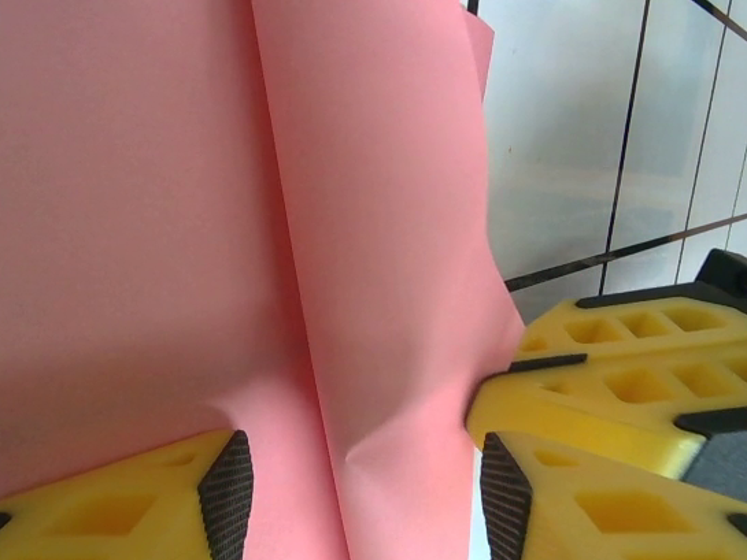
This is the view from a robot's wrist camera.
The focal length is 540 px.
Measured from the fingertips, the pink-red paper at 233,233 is 4.4 centimetres away.
